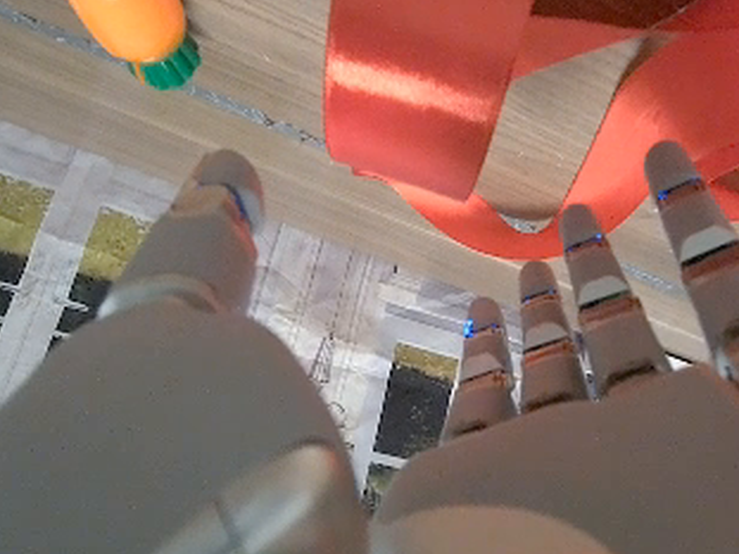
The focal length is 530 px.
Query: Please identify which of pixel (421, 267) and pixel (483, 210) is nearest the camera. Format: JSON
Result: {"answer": "pixel (483, 210)"}
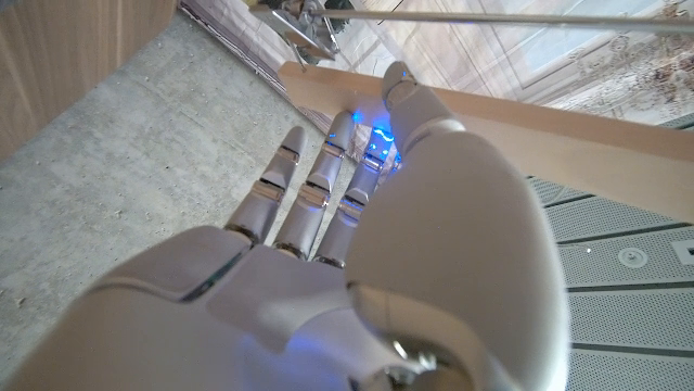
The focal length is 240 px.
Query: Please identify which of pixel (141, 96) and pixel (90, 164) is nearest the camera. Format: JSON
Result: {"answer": "pixel (90, 164)"}
